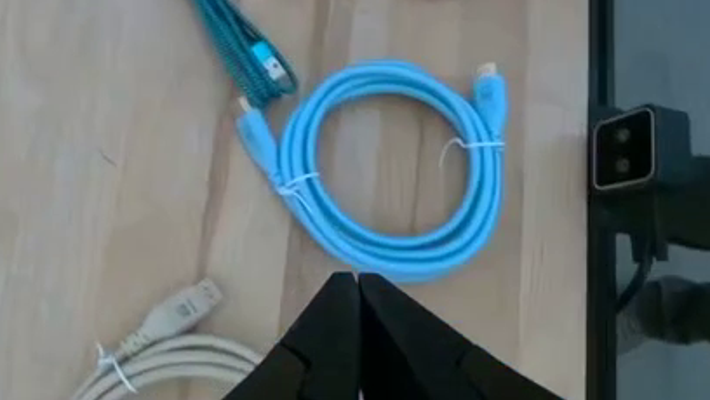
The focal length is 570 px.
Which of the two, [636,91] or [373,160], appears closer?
[373,160]

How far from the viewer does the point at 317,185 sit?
0.993 feet

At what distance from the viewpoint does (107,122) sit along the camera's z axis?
29.5cm

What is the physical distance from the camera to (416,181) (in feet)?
1.110

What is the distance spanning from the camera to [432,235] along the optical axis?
320 millimetres

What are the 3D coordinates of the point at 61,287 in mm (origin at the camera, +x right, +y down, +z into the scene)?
(-150, 45, 275)

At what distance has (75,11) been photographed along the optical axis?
0.986ft

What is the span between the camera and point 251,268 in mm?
304

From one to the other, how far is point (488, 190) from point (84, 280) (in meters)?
0.225

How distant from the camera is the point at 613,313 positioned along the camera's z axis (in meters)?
0.359

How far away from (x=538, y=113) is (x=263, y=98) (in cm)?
17.8

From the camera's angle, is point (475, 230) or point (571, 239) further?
point (571, 239)

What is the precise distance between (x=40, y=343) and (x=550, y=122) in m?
0.323

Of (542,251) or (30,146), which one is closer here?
(30,146)

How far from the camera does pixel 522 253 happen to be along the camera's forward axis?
35.0cm

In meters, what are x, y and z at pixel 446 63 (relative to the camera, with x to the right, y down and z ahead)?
(0.056, -0.086, 0.359)

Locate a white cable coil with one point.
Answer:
(157, 353)

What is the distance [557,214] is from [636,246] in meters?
0.047
